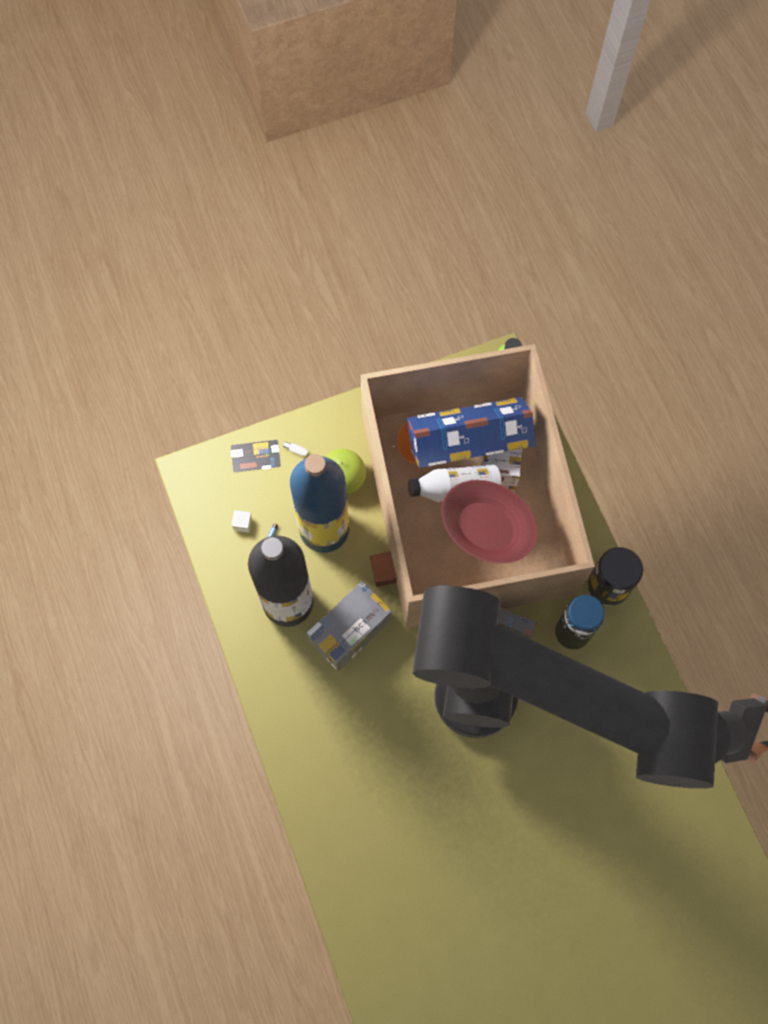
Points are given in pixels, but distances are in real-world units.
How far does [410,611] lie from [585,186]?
1.825 m

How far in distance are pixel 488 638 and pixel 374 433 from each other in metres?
0.507

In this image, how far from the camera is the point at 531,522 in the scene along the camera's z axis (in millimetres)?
1877

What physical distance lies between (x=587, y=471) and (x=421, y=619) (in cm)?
150.7

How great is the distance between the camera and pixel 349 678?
1.920 metres

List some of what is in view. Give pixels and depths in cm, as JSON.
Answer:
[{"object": "bottle", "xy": [320, 503], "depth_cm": 176.6}, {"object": "box", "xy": [471, 432], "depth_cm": 190.1}]

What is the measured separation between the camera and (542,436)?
6.467 feet

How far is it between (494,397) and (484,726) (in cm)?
61.1

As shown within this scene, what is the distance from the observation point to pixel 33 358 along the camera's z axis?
303.9cm

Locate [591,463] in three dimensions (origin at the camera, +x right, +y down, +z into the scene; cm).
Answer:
(53.4, -12.5, 294.7)

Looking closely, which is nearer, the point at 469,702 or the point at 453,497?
the point at 469,702

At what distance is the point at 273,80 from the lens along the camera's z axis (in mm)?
3042

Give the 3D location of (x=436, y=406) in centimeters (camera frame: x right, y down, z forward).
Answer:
(9.5, -19.2, 208.1)

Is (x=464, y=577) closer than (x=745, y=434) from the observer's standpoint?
Yes

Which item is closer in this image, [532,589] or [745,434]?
[532,589]

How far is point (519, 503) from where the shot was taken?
1.894m

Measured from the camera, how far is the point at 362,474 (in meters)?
1.982

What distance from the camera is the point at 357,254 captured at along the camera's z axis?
3148 millimetres
